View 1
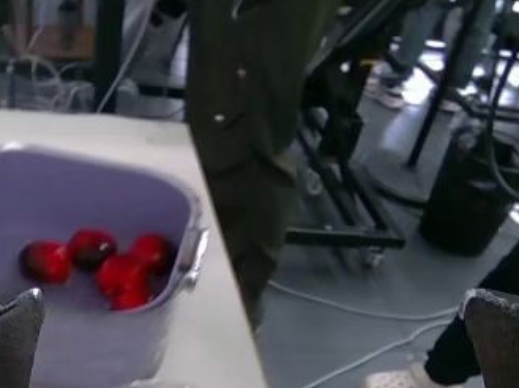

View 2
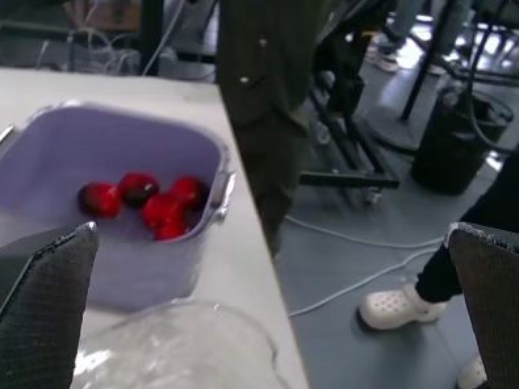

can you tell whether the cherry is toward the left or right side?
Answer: left
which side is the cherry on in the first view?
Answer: left
